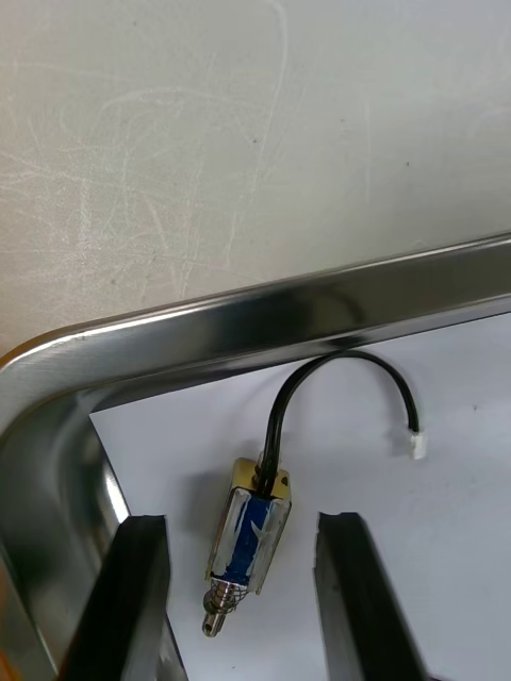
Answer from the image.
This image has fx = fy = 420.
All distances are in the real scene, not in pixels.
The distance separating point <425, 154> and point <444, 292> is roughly 4.4cm.
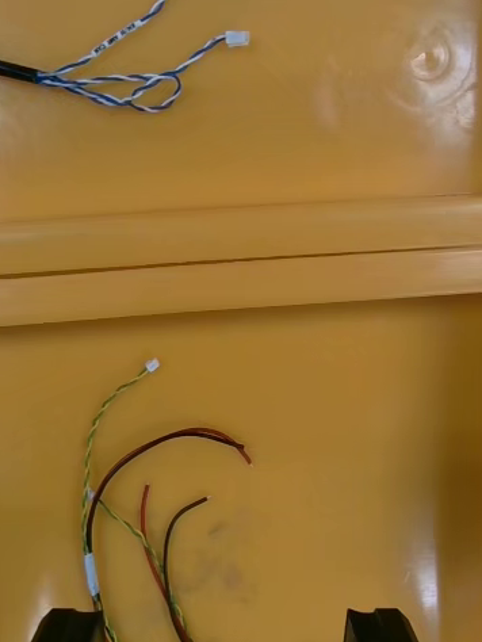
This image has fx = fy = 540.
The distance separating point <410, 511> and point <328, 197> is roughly 15.6cm.
